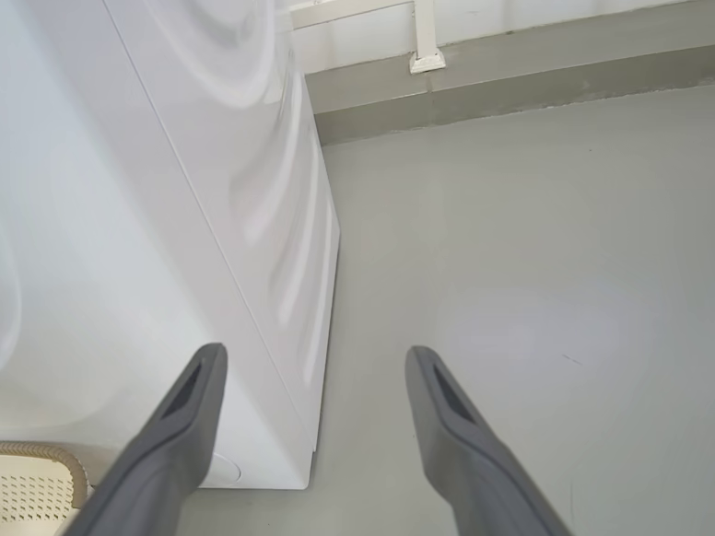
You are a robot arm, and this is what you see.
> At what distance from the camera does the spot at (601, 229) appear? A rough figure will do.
0.63 m.
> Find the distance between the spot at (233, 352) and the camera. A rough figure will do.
0.28 m.
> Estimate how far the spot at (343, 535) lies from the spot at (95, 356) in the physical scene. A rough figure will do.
0.27 m.
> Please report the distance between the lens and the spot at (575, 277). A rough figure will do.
0.57 m.
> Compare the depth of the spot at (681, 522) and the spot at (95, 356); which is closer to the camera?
The spot at (95, 356).
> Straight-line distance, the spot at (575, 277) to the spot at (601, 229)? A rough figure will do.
0.10 m.
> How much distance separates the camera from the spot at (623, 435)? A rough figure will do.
0.42 m.
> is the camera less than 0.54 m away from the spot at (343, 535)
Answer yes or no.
Yes.
